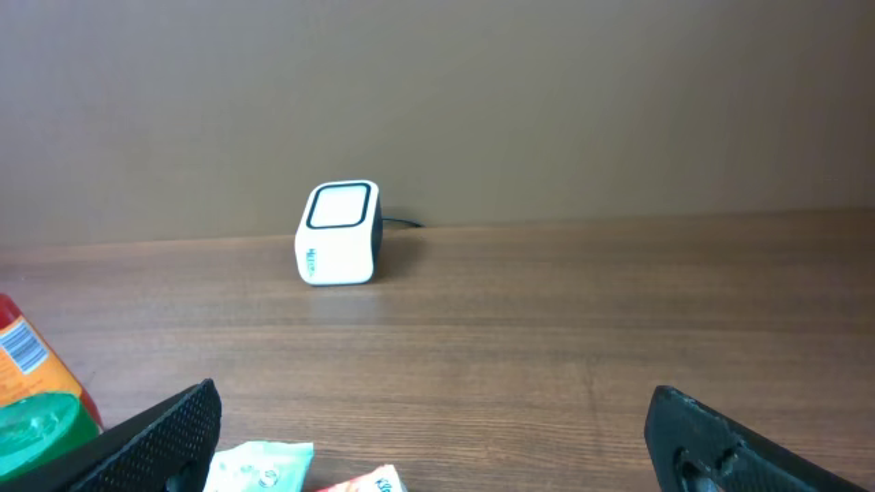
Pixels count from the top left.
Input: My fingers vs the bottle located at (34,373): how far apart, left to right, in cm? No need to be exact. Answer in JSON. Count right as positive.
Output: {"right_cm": -26}
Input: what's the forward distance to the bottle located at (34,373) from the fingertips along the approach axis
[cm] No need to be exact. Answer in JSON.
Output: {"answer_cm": 15}
